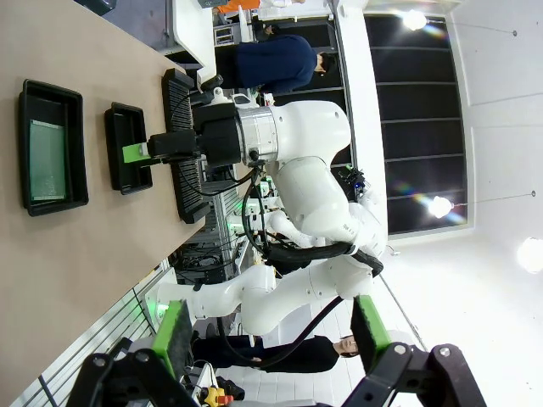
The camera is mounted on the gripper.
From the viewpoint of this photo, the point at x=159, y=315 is 92 centimeters away.
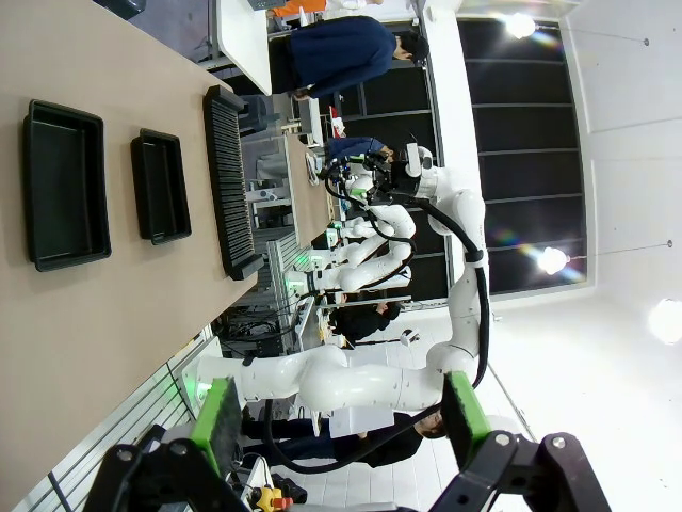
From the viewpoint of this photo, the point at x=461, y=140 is 489 centimeters away.
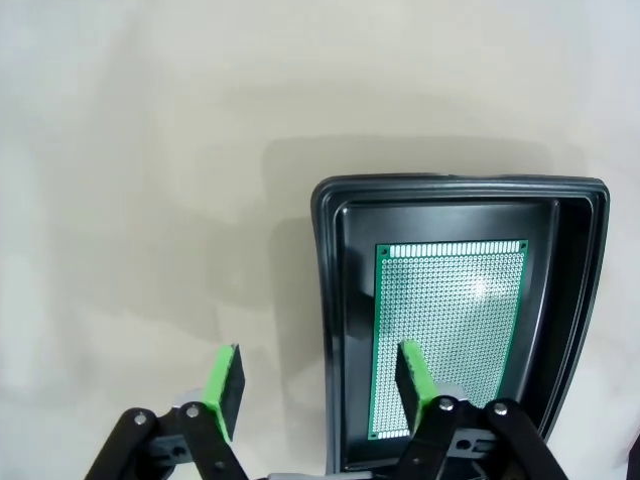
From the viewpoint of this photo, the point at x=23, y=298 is 16 centimeters away.
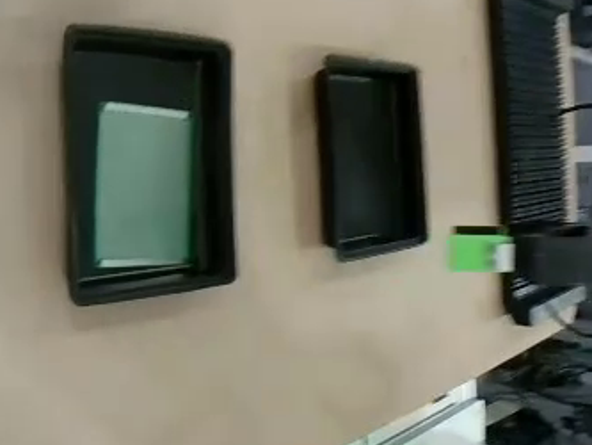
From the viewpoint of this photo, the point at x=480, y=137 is 79 centimeters away.
